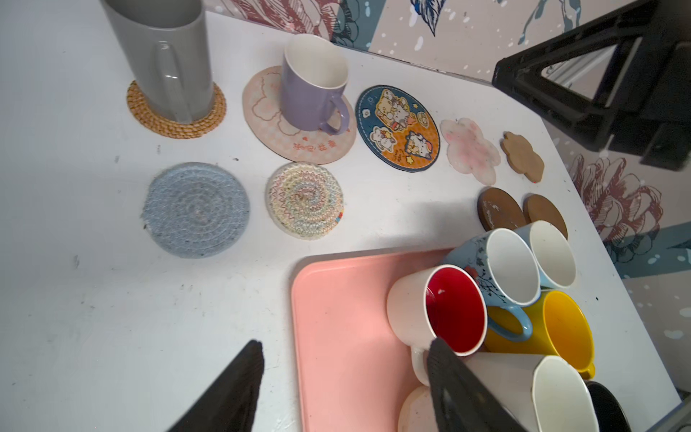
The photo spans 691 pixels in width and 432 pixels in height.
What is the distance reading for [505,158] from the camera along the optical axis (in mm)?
545

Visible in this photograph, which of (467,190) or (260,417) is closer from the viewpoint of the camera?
(260,417)

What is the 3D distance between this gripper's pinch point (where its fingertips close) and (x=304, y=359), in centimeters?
19.7

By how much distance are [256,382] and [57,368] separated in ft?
0.785

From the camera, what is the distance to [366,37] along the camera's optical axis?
0.514 metres

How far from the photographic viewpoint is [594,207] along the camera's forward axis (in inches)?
24.76

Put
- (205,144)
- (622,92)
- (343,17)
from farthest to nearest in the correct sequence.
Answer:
(343,17)
(205,144)
(622,92)

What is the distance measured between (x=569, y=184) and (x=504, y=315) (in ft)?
1.663

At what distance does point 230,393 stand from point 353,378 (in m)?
0.241

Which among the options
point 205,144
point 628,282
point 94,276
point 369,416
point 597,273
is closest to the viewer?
point 94,276

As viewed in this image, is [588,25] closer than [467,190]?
Yes

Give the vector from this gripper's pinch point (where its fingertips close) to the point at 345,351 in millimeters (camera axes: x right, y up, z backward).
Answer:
(1, -100, -183)

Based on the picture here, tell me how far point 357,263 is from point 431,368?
228mm

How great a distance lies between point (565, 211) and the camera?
1.819ft

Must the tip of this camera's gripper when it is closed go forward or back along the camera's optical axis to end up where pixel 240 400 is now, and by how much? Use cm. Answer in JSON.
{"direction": "back", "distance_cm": 1.9}

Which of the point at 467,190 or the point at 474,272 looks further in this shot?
the point at 467,190

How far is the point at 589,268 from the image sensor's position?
510 mm

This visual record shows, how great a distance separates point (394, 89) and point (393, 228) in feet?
0.916

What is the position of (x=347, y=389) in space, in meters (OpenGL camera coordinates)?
(0.004, -0.183, -0.265)

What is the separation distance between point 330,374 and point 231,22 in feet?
1.665

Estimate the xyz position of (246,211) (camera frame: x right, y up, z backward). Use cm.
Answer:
(-11.8, -0.1, -29.4)

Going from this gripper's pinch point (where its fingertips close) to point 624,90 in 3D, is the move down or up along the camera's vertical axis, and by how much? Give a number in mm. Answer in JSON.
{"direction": "up", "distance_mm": 105}

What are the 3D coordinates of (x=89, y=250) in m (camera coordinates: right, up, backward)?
(-0.244, -0.035, -0.232)

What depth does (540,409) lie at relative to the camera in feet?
0.841

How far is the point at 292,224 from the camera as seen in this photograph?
310 mm

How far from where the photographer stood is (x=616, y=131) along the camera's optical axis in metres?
0.129

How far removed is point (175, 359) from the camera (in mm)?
226
